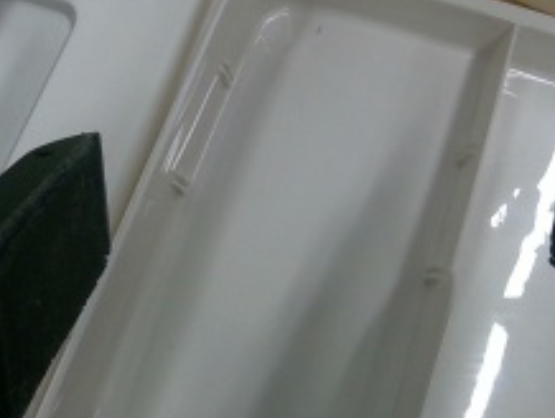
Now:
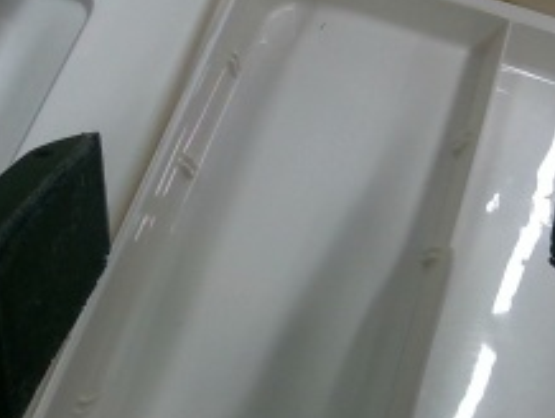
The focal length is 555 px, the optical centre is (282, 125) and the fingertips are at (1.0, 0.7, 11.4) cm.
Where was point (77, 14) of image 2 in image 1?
[60, 25]
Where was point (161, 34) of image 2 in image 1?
[148, 45]
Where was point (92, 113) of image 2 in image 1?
[79, 127]
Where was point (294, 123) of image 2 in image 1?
[290, 133]
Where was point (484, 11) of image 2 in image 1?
[489, 14]
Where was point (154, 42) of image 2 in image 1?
[140, 53]
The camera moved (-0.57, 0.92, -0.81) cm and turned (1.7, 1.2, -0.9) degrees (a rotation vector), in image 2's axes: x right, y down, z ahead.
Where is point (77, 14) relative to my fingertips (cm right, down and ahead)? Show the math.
In image 1: (60, 25)
Lens distortion: small
Without the rotation = (60, 25) rotated by (-1.7, -1.2, 0.9) degrees = (49, 38)
Shift in x = 49 - 77 = -28 px
Pixels from centre = 49 - 282 = -233 px
Depth = (focal length * move right - pixels from centre * move ahead) / shift = (555 * (-0.57) - (-233) * (-0.81)) / (-28) = (-316.35 - 188.73) / (-28) = -505.08 / (-28) = 18.0 cm
Right of the camera = (x - centre x) * depth / focal length = (77 - 282) * 18.0 / 555 = -6.6 cm
Down from the camera = (y - centre y) * depth / focal length = (14 - 125) * 18.0 / 555 = -3.6 cm
From the fingertips = (right, down, depth) - fingertips = (-6.6, -3.6, 18.0) - (1.0, 0.7, 11.4) = (-7.6, -4.3, 6.6) cm
Between the fingers? no
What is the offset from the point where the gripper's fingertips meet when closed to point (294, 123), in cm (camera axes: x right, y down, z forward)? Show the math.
In image 1: (290, 133)
Lens distortion: small
Without the rotation = (290, 133) rotated by (-1.7, -1.2, 0.9) degrees = (278, 150)
Shift in y = 150 - 123 = 27 px
Pixels from centre = 150 - 125 = 25 px
Depth = (focal length * move down - pixels from centre * move ahead) / shift = (555 * 0.92 - 25 * (-0.81)) / 27 = (510.6 - (-20.25)) / 27 = 530.85 / 27 = 19.7 cm
Right of the camera = (x - centre x) * depth / focal length = (294 - 282) * 19.7 / 555 = 0.4 cm
Down from the camera = (y - centre y) * depth / focal length = (123 - 125) * 19.7 / 555 = -0.1 cm
From the fingertips = (right, down, depth) - fingertips = (0.4, -0.1, 19.7) - (1.0, 0.7, 11.4) = (-0.6, -0.8, 8.3) cm
Between the fingers? no
